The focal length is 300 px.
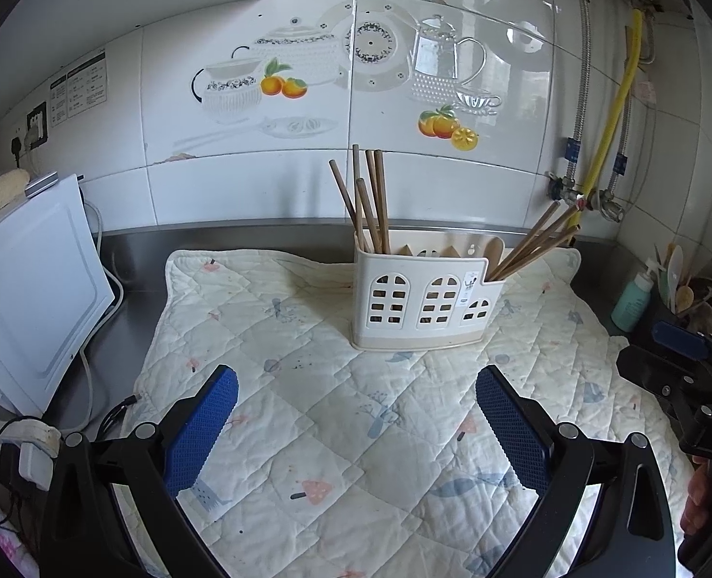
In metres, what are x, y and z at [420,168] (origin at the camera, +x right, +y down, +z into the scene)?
(0.098, -0.182, 0.414)

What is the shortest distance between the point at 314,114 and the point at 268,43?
5.10 inches

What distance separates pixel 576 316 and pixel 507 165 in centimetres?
31.1

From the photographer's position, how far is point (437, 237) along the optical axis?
361mm

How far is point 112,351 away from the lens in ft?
1.11

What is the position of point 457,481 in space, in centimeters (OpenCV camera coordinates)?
(9.9, 19.0, 23.4)

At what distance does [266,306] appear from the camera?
0.44 m

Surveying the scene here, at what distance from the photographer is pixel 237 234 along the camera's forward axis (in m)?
0.42

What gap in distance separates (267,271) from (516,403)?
0.42 m

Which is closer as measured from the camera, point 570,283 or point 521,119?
point 521,119

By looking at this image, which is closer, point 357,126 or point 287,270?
point 357,126

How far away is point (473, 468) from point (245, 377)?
10.92 inches

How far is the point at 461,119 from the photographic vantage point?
0.37m

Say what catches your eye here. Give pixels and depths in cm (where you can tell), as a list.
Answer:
- white appliance (28, 290)
- utensil pot (655, 317)
- teal pump bottle (634, 300)
- quilted mat (334, 429): 28.3 cm
- white plastic utensil holder (419, 300): 33.7 cm
- wooden spoon (494, 250): 36.7 cm

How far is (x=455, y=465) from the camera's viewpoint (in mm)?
249

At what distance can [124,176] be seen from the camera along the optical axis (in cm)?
35.9

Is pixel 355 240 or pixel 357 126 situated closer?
pixel 355 240

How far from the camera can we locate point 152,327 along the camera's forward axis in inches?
15.37
